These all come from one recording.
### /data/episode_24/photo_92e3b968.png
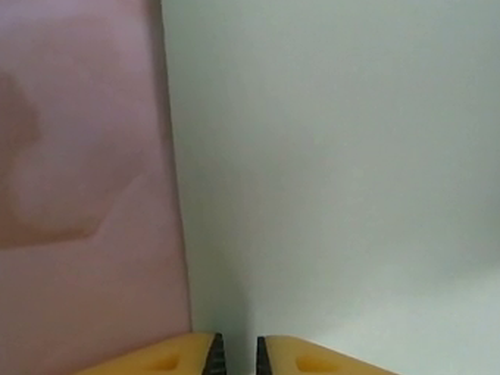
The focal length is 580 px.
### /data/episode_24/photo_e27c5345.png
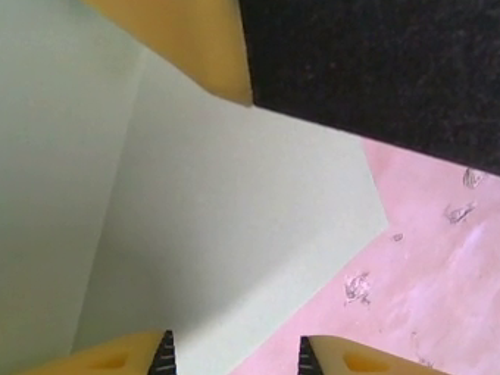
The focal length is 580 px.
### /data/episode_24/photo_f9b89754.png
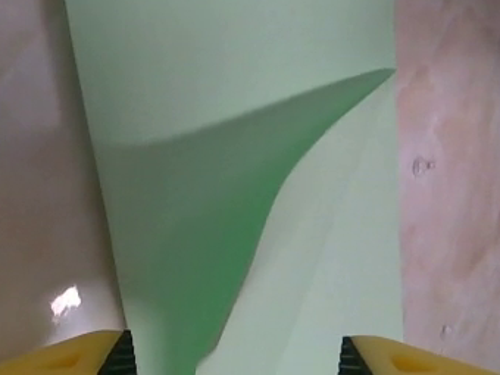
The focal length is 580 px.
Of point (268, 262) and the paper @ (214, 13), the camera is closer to the paper @ (214, 13).
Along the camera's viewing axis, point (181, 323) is 12.2 centimetres out.
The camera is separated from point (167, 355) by 12.1 centimetres.
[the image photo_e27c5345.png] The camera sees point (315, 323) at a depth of 12.8 centimetres.
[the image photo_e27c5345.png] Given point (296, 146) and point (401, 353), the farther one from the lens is point (401, 353).
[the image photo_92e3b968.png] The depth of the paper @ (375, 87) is 9.7 centimetres.
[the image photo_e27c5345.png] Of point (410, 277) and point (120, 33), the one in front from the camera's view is point (120, 33).
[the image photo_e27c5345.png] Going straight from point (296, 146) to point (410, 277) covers 5.2 centimetres.
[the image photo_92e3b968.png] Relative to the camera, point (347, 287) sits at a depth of 10.7 centimetres.
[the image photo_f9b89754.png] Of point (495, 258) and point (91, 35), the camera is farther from point (495, 258).
